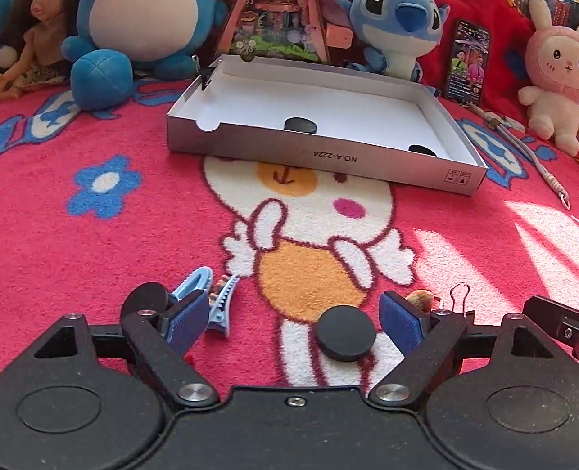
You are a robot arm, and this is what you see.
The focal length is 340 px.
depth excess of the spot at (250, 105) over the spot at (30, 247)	7.2 in.
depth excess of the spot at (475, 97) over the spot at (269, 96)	4.7 in.
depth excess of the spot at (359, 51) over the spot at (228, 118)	4.5 in.
